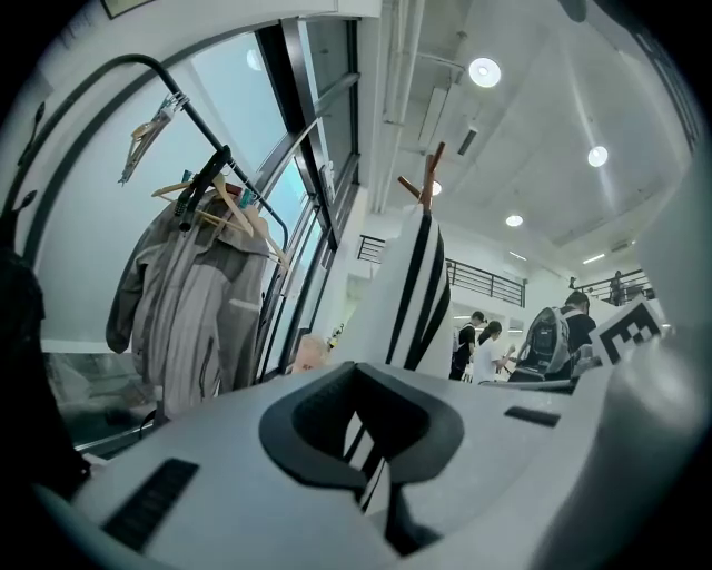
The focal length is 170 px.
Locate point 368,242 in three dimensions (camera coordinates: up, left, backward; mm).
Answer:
(1218, -397, -5039)

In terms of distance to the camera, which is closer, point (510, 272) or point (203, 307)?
point (203, 307)

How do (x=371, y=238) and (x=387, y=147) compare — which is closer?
(x=387, y=147)

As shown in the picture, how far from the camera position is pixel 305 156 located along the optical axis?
140.2cm

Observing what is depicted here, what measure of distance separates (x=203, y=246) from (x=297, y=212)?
1.471m

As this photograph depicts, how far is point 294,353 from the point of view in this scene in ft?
8.481

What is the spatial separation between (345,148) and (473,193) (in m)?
4.043

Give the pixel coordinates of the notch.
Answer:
[363, 444]

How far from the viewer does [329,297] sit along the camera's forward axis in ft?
11.658

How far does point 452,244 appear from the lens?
5.049 metres

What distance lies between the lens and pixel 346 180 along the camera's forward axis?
3.091m

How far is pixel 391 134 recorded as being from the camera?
9.162ft

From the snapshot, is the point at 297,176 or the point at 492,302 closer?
the point at 297,176

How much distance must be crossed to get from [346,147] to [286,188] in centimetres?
229.8

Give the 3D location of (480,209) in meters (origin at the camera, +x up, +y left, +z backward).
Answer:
(2.412, -4.148, -4.615)

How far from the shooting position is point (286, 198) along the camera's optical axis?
1.420 m

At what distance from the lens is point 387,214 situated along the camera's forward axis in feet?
17.532

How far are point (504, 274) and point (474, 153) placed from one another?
4.075 m
